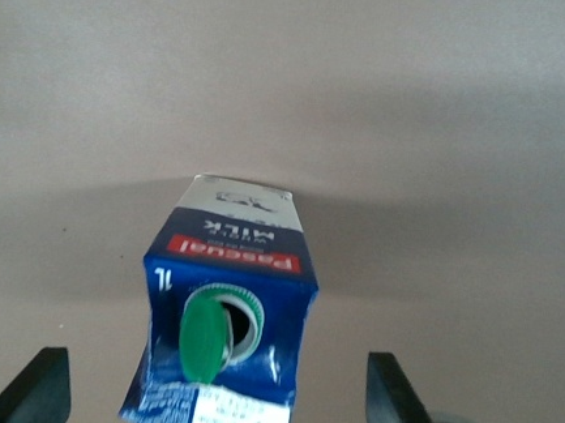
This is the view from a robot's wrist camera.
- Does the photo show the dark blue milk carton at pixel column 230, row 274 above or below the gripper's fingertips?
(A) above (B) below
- (A) above
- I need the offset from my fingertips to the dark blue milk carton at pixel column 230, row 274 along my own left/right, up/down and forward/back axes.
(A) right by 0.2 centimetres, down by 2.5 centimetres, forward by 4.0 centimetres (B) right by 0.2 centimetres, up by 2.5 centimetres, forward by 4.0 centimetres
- (B) right by 0.2 centimetres, up by 2.5 centimetres, forward by 4.0 centimetres
